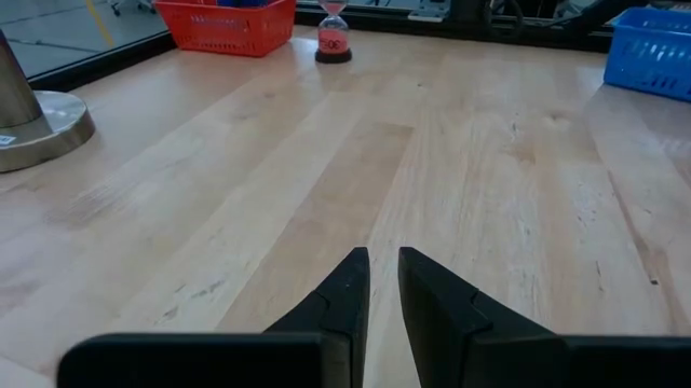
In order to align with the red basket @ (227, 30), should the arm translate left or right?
Left
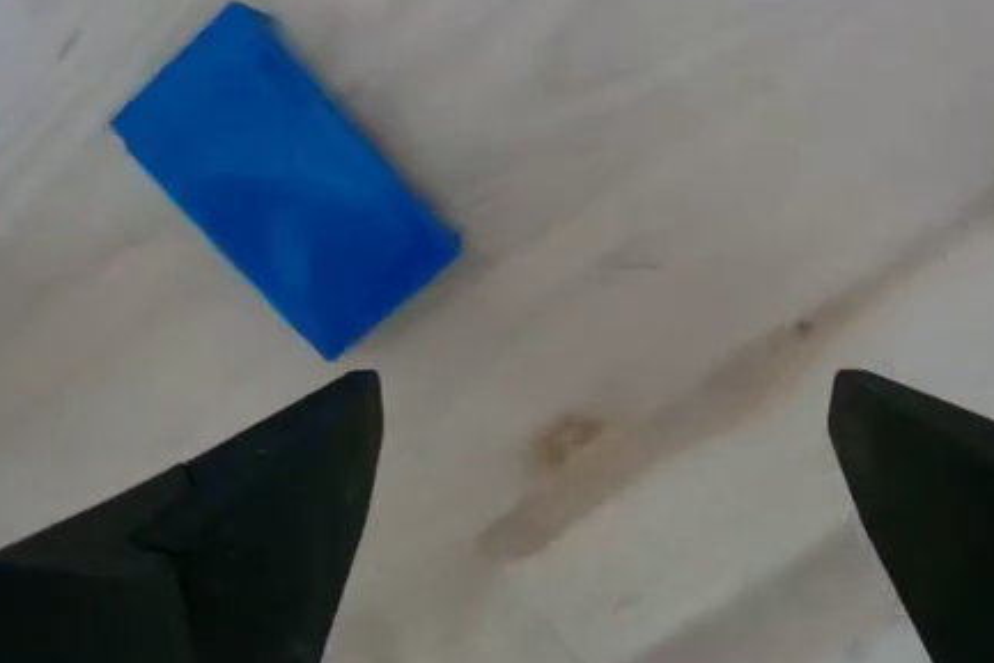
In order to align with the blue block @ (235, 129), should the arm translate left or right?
Left
